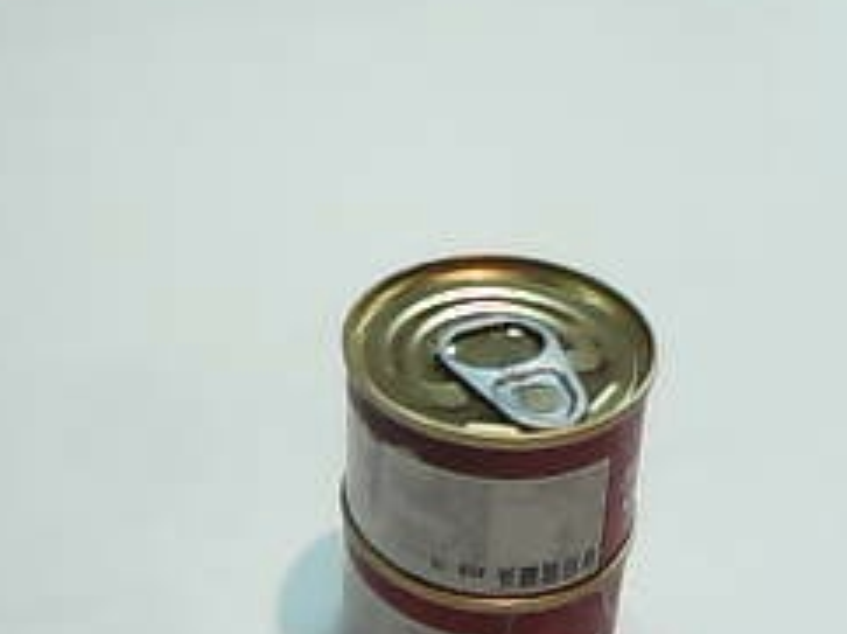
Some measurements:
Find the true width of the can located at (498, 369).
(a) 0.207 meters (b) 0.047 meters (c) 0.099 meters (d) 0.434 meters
b
